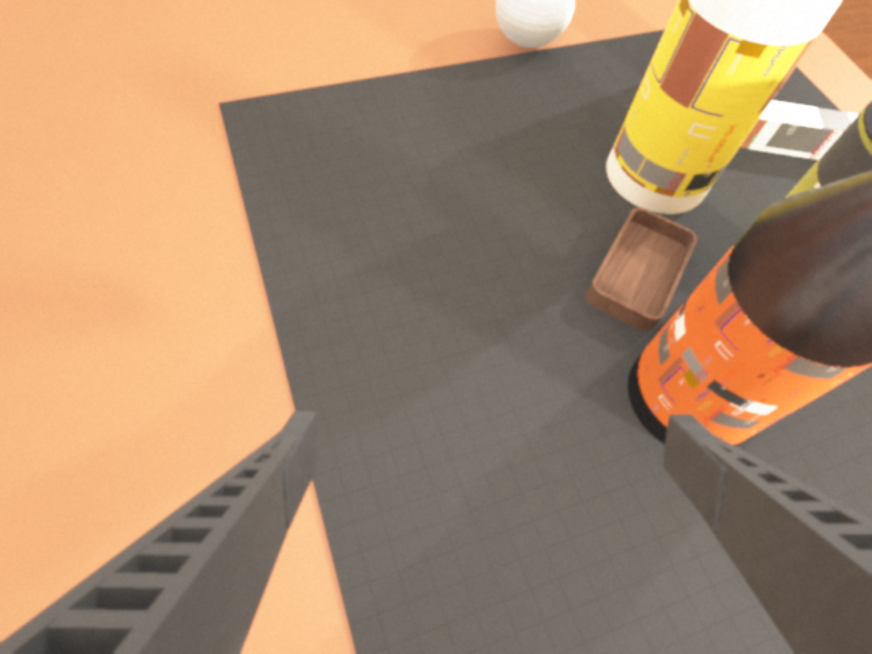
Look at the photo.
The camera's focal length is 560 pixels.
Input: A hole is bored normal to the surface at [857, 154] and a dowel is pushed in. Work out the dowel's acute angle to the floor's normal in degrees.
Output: 90°.
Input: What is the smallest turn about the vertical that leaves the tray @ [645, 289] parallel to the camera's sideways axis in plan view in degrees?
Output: 59°.
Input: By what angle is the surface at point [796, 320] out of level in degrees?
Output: 89°.
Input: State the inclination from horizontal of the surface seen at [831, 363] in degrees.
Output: 89°.
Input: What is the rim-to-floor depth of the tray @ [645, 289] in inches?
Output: 0.4 in.
